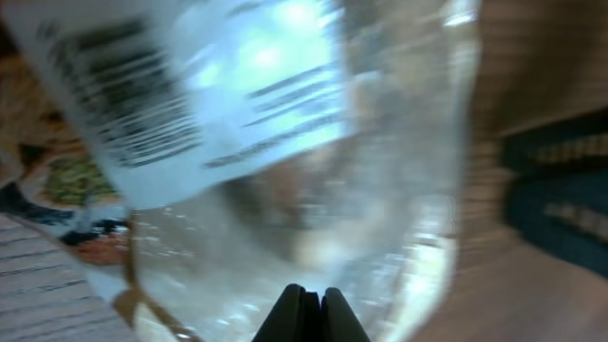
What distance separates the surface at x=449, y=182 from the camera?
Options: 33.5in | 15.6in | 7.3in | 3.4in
7.3in

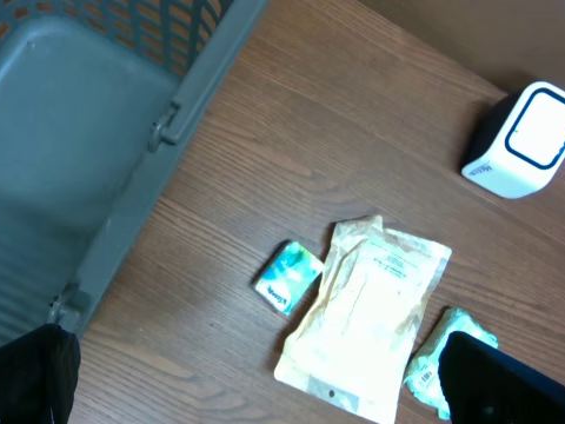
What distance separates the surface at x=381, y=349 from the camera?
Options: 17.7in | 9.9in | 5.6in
17.7in

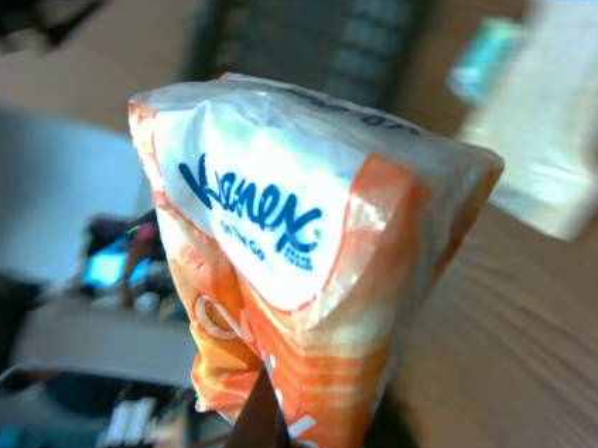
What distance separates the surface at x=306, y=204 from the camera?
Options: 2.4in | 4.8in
2.4in

